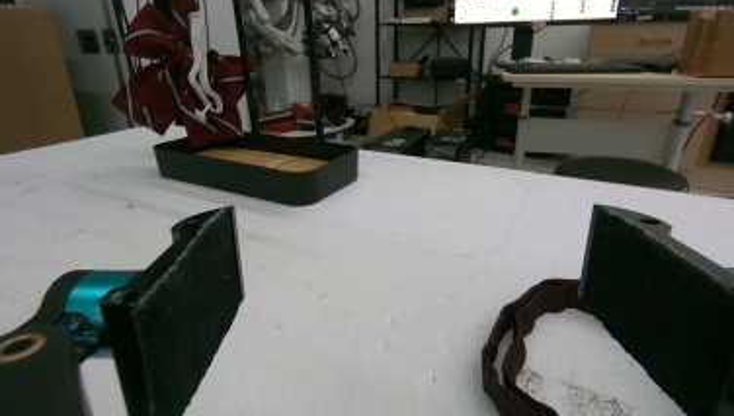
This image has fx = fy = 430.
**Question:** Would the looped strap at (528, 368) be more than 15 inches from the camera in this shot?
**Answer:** no

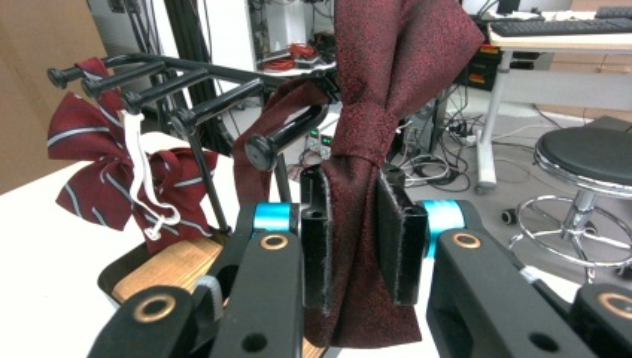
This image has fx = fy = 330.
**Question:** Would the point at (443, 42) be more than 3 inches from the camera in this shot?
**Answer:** yes

